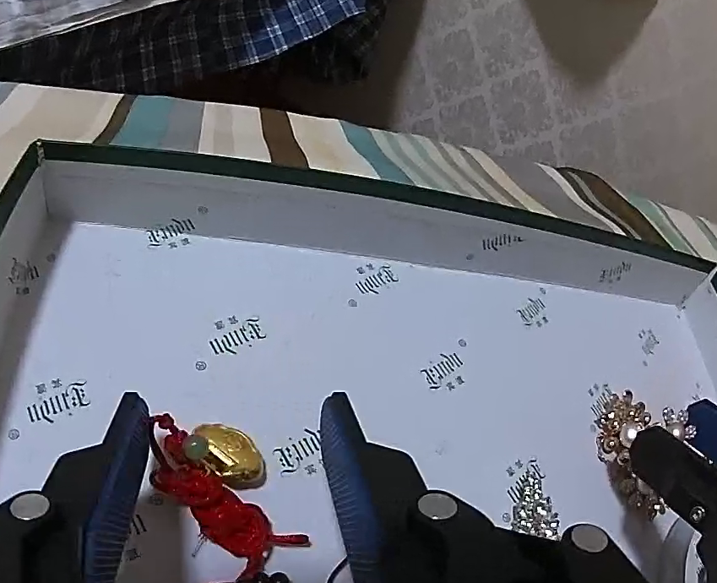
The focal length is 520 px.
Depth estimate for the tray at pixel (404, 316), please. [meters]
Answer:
Roughly 0.189 m
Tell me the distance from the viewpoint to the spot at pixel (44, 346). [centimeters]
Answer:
Roughly 13.4 cm
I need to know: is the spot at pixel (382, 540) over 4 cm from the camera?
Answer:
Yes
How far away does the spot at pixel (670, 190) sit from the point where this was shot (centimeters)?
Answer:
Roughly 70.7 cm
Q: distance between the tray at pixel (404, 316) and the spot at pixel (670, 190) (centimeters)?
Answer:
Roughly 72.9 cm
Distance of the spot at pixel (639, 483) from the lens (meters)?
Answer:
Roughly 0.172 m
